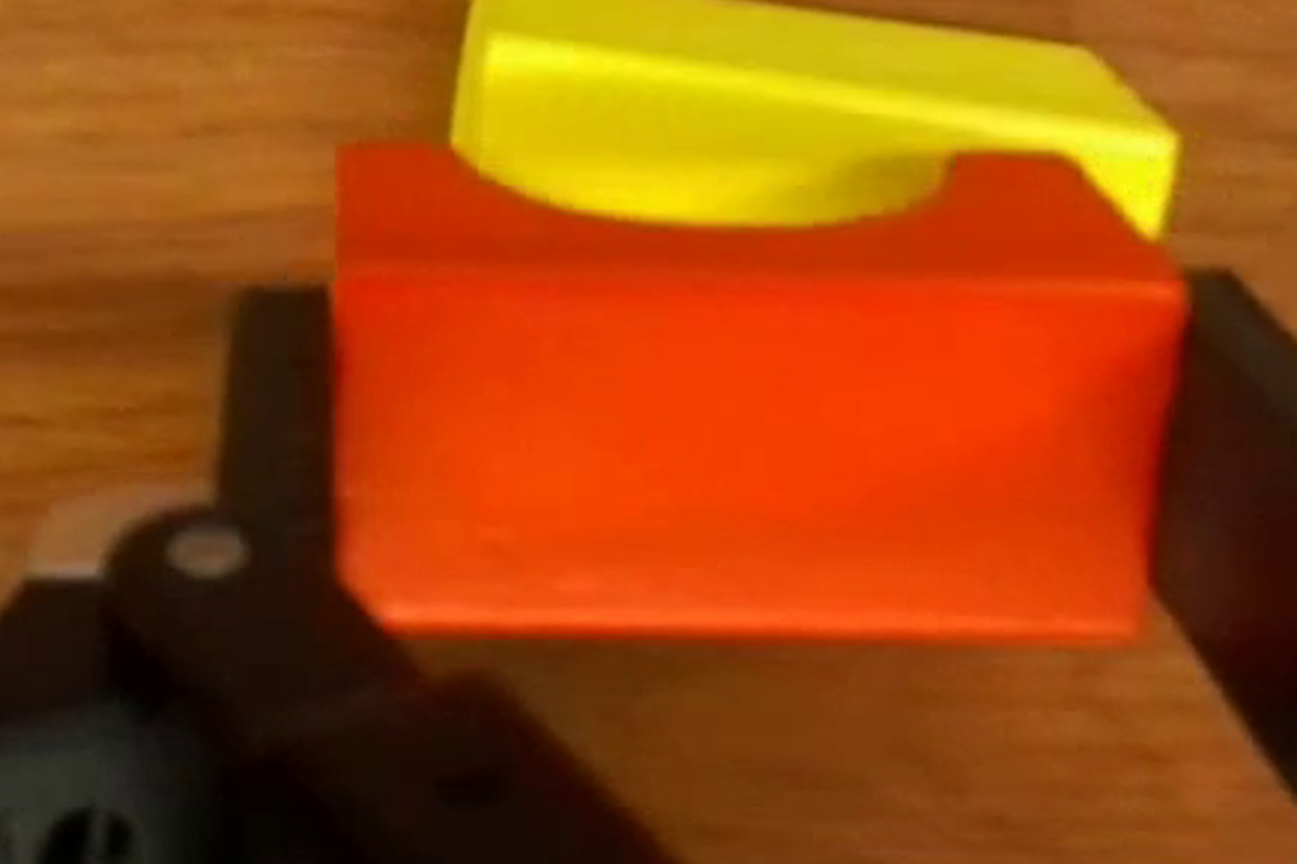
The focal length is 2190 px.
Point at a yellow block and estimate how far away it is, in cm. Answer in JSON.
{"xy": [667, 106], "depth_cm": 19.8}
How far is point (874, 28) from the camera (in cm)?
21.9
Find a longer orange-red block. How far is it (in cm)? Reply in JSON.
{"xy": [682, 426], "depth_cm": 15.8}
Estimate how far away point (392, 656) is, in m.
0.111
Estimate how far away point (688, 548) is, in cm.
16.1
